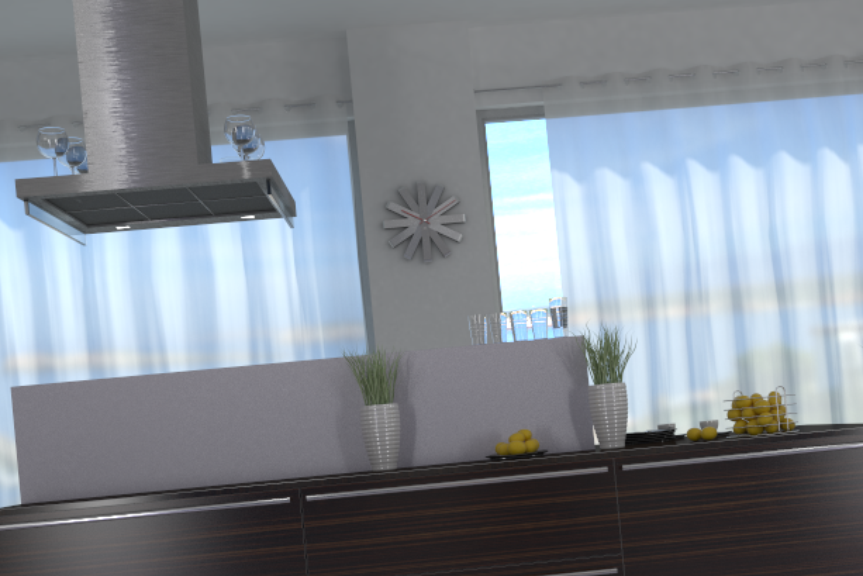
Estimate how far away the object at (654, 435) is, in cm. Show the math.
Endpoints: (626, 436), (676, 435)
Real size ≈ 20.5 cm
Size in pixels = √((676 - 626)² + (436 - 435)²) = 50 px
Focal length ≈ 1250 px
Depth = focal length · real size / size in pixels = 1250 · 20.5 / 50 = 512.5 cm
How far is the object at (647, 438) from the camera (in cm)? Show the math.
Endpoints: (625, 438), (675, 436)
Real size ≈ 20.5 cm
Size in pixels = √((675 - 625)² + (438 - 436)²) = 50 px
Depth = focal length · real size / size in pixels = 1250 · 20.5 / 50 = 512.5 cm
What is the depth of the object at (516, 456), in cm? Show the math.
Endpoints: (491, 453), (546, 453)
Real size ≈ 20.5 cm
Size in pixels = 546 - 491 = 55 px
Depth = focal length · real size / size in pixels = 1250 · 20.5 / 55 = 465.9 cm
